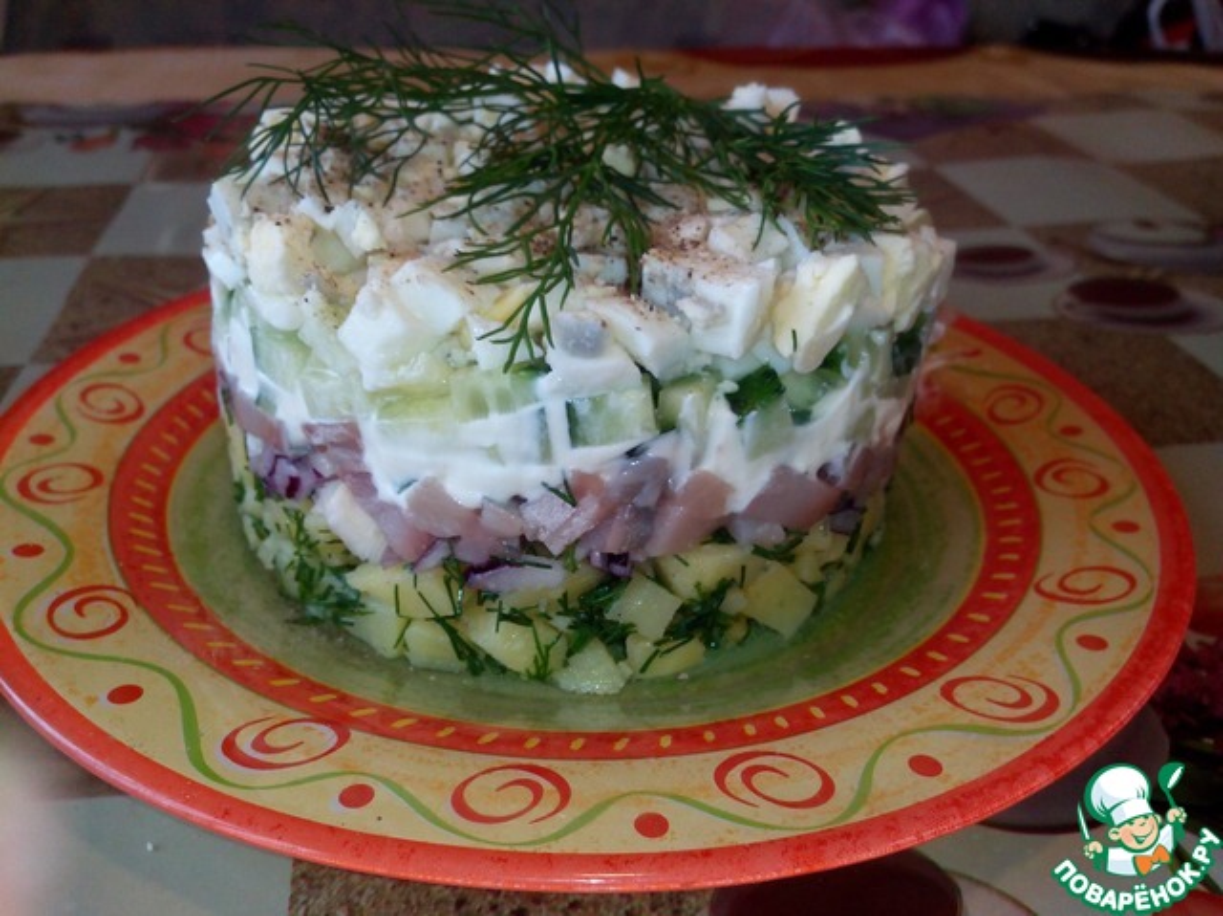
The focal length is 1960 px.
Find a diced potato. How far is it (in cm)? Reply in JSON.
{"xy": [404, 589], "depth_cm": 29.0}
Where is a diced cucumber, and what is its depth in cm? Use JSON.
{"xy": [612, 417], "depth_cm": 27.1}
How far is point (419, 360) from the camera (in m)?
0.27
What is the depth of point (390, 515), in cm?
28.5
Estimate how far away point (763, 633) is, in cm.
30.8
